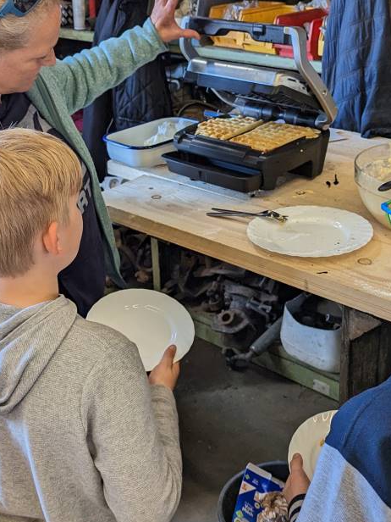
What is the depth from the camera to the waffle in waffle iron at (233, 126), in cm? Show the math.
Edges: (195, 130), (263, 124)
Actual span across the view ~ 19.5 cm
Span in the image = sqrt((263 - 195)**2 + (130 - 124)**2) = 68 px
Focal length ~ 730 px
Distance = focal length * actual span / span in the image = 730 * 19.5 / 68 = 209.3 cm
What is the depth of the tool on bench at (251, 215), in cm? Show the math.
Edges: (208, 211), (288, 217)
Actual span across the view ~ 20.8 cm
Span in the image = sqrt((288 - 208)**2 + (217 - 211)**2) = 80 px
Distance = focal length * actual span / span in the image = 730 * 20.8 / 80 = 189.8 cm
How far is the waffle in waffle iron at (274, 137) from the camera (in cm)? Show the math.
Edges: (229, 140), (320, 130)
Actual span across the view ~ 25.2 cm
Span in the image = sqrt((320 - 229)**2 + (140 - 130)**2) = 92 px
Distance = focal length * actual span / span in the image = 730 * 25.2 / 92 = 200.0 cm
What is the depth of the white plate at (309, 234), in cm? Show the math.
Edges: (246, 231), (373, 231)
Actual span across the view ~ 30.9 cm
Span in the image = 373 - 246 = 127 px
Distance = focal length * actual span / span in the image = 730 * 30.9 / 127 = 177.6 cm
